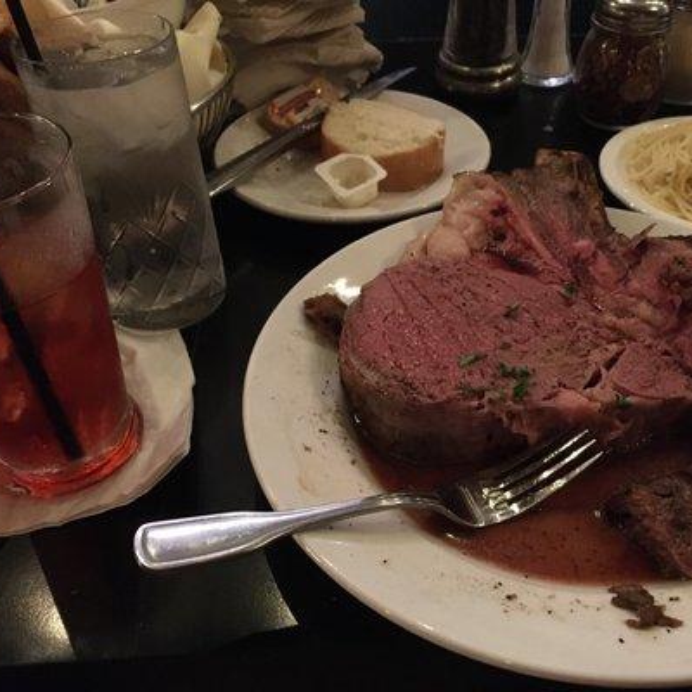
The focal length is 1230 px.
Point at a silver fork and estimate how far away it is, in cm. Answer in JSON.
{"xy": [445, 500], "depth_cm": 49.7}
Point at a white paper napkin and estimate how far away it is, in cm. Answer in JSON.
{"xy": [128, 481], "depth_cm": 51.3}
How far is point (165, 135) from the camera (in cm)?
56.8
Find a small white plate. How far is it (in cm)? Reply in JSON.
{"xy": [319, 201], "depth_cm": 68.4}
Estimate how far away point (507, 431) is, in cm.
52.3
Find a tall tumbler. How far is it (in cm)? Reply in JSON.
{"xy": [132, 161], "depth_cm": 56.7}
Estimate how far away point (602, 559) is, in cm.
49.4
